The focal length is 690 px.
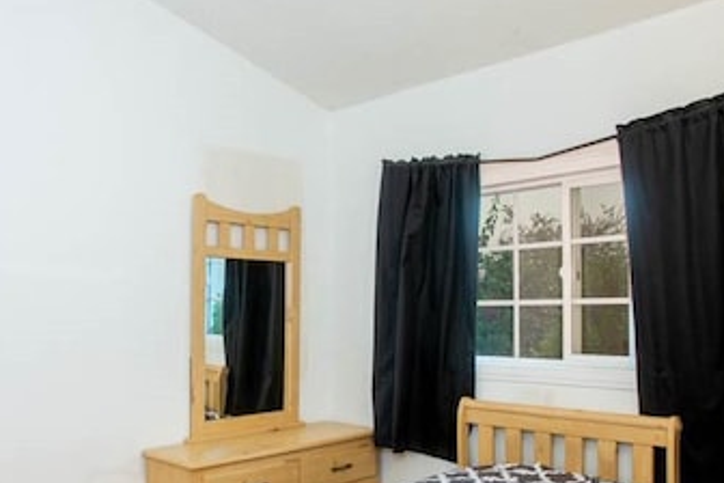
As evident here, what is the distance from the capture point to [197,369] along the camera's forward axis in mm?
3193

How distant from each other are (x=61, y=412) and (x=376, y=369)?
152 centimetres

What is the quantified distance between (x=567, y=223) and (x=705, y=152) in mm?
639

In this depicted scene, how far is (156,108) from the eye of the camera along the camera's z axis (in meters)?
3.18

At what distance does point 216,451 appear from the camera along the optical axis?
118 inches

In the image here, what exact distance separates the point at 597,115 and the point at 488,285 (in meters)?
0.87

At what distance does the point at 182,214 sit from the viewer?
323 centimetres

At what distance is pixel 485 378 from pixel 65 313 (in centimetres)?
189

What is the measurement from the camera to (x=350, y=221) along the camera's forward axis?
12.7 ft

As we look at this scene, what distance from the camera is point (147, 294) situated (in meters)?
3.07

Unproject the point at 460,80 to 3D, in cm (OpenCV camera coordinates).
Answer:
(46, -76, 348)

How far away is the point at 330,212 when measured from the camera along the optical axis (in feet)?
13.0

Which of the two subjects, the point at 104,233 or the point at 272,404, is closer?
the point at 104,233

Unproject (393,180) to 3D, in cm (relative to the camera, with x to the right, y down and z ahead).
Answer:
(15, -30, 352)

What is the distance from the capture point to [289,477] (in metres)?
3.09

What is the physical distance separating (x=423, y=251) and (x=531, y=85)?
2.88ft

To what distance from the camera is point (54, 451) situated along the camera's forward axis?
106 inches

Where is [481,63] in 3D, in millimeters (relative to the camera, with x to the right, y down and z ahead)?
(540, -807, 3354)

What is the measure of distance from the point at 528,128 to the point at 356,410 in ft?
5.57

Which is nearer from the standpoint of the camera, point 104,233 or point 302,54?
point 104,233
